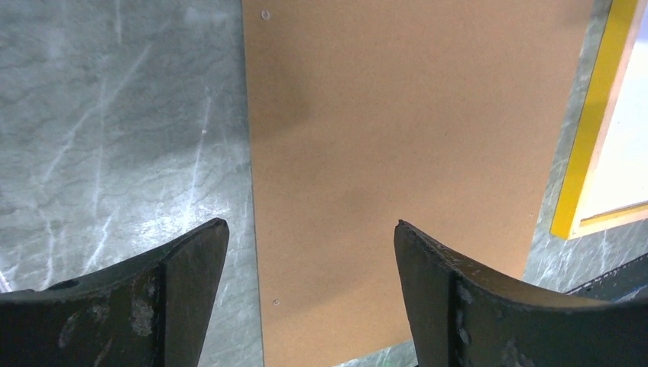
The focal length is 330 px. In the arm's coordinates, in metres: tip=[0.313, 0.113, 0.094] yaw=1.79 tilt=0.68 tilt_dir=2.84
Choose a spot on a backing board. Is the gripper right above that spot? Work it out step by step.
Backing board: at (397, 138)
Going straight down, the gripper lands at: (268, 175)
Error right in the picture ≈ 0.102 m
Error up in the picture ≈ 0.020 m
Picture right, in the arm's axes = (cos(yaw), sin(yaw)) = (cos(1.79), sin(1.79)) = (-0.217, 0.976)
Picture up, in the arm's axes = (-sin(yaw), cos(yaw)) = (-0.976, -0.217)
Move = error right * picture right + error up * picture up = 0.102 * (-0.217, 0.976) + 0.020 * (-0.976, -0.217) = (-0.042, 0.095) m
New position = tip + move = (0.313, 0.113) + (-0.042, 0.095) = (0.271, 0.208) m
Distance to move = sqrt((-0.042)^2 + 0.095^2) = 0.104 m
Lined up (within 0.02 m)? 0.104 >= 0.02, so no
